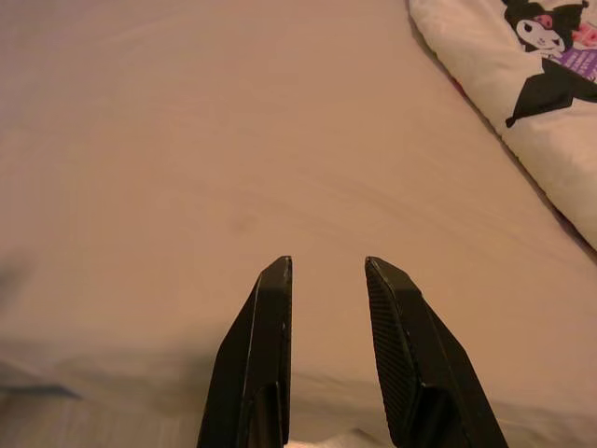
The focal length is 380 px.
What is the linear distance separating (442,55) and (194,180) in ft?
1.72

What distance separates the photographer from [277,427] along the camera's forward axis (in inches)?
2.81

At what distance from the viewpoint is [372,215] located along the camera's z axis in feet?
1.63

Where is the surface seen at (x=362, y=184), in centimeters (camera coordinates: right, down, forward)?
(8.8, -4.9, 52.4)

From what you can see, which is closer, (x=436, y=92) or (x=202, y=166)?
(x=202, y=166)

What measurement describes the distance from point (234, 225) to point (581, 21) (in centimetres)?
85.9

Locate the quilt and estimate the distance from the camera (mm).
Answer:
[531, 84], 587 mm

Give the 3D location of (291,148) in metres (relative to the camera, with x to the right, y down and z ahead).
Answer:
(-0.010, -0.101, 0.539)

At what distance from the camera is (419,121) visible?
62.2 cm

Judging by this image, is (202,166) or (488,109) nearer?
(202,166)

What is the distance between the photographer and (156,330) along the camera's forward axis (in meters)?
0.39

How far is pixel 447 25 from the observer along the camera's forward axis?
70.7cm

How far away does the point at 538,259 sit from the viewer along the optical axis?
51.6cm

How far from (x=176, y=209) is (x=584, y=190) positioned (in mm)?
557

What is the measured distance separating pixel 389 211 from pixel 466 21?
0.46 meters

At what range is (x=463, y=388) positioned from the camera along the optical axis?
0.07 metres

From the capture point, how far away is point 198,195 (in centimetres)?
47.1

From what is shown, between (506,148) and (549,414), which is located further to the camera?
(506,148)
